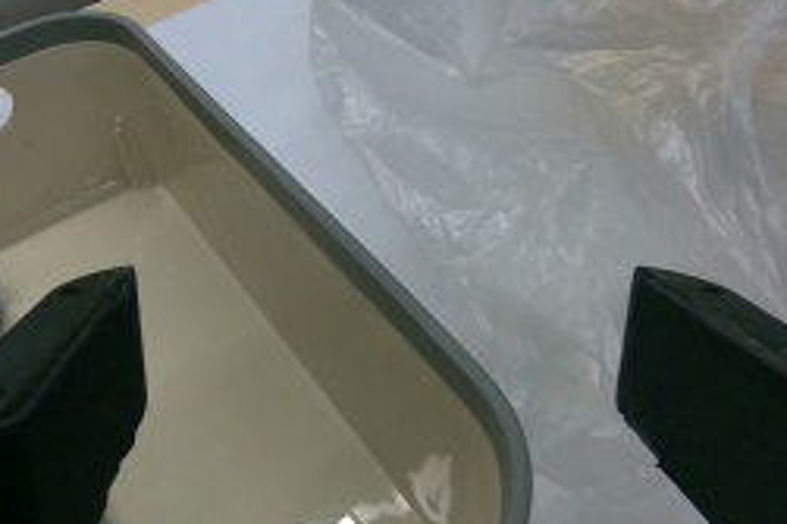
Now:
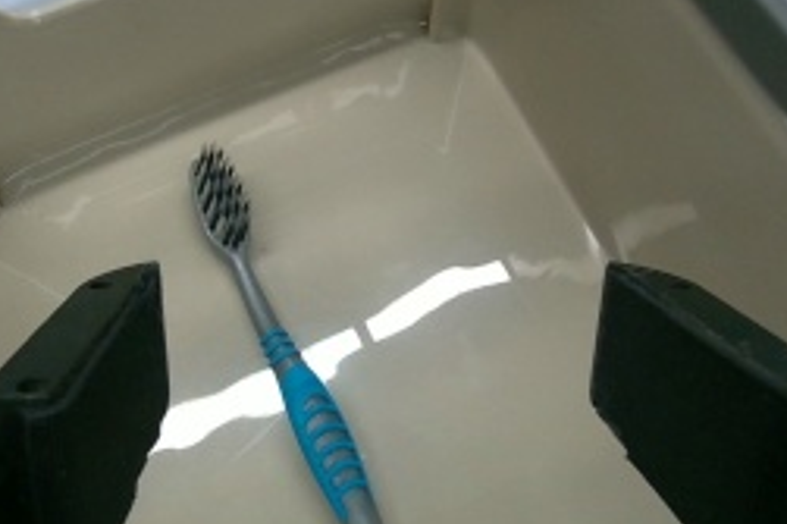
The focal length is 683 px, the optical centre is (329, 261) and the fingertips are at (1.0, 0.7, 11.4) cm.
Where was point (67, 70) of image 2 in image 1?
out of view
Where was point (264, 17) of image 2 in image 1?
[11, 185]
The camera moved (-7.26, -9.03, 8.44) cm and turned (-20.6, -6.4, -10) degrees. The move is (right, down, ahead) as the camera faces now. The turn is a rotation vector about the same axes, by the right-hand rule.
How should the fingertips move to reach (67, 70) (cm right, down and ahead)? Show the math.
In image 1: out of view, so can't triangulate
Estimated depth ≈ 18.4 cm
Right of the camera = (x - centre x) × depth / focal length = (67 - 329) × 18.4 / 683 = -7.1 cm
Down from the camera = (y - centre y) × depth / focal length = (70 - 261) × 18.4 / 683 = -5.1 cm
Offset = (right, down, depth) - fingertips = (-7.1, -5.1, 18.4) - (1.0, 0.7, 11.4) = (-8.1, -5.8, 7.0) cm
If I closed now, would that point be between the fingertips? no
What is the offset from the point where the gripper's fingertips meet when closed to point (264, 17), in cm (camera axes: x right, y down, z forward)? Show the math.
In image 1: (11, 185)
Lens distortion: small
With the camera's turn undone = (11, 185) rotated by (20.6, 6.4, 10) degrees = (108, -130)
Disparity in x = 108 - 264 = -156 px
Pixels from centre = 108 - 329 = -221 px
Depth = (focal length × move right - pixels from centre × move ahead) / disparity = (683 × (-7.26) - (-221) × 8.44) / (-156) = (-4958.58 - (-1865.24)) / (-156) = -3093.34 / (-156) = 19.8 cm
Right of the camera = (x - centre x) × depth / focal length = (264 - 329) × 19.8 / 683 = -1.9 cm
Down from the camera = (y - centre y) × depth / focal length = (17 - 261) × 19.8 / 683 = -7.1 cm
Offset = (right, down, depth) - fingertips = (-1.9, -7.1, 19.8) - (1.0, 0.7, 11.4) = (-2.9, -7.8, 8.4) cm
If I closed now, would that point be between the fingertips? no
